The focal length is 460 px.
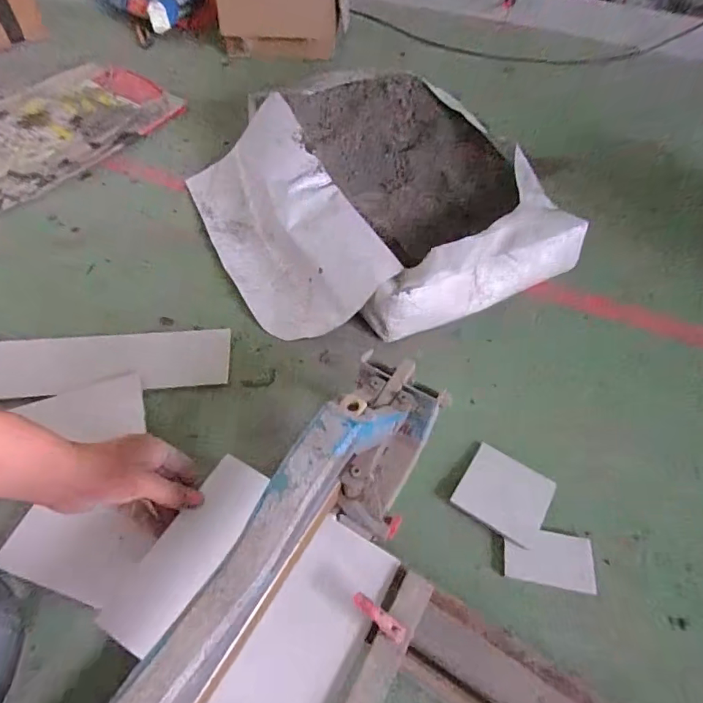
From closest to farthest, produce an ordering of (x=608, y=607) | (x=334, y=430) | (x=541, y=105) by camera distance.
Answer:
(x=334, y=430), (x=608, y=607), (x=541, y=105)

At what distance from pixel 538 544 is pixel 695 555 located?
20.0 centimetres

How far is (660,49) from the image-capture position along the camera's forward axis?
1.428 m

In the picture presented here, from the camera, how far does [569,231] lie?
30.47 inches

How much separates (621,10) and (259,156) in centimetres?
134.0

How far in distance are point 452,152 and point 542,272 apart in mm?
360

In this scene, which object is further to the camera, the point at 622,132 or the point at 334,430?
the point at 622,132

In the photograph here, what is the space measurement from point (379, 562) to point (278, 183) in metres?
0.666

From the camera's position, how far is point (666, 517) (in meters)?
0.586

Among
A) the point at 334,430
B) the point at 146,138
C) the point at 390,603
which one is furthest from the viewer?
the point at 146,138

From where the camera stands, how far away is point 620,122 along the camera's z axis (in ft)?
5.231

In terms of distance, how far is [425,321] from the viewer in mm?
708

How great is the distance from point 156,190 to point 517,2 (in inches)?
52.24

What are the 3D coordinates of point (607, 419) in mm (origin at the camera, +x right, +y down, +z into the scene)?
(366, 98, 659)

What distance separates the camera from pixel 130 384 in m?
0.641

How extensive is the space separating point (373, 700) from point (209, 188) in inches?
34.68

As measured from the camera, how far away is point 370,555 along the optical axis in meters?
0.495

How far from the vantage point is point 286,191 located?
832mm

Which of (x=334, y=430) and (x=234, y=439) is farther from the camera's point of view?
(x=234, y=439)

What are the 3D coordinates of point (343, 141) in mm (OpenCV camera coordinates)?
(-17, -437, 958)

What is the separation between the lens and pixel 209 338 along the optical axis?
0.704 meters

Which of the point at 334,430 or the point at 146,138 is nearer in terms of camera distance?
the point at 334,430

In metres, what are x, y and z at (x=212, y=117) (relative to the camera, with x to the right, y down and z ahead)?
(-0.321, -0.540, 1.062)
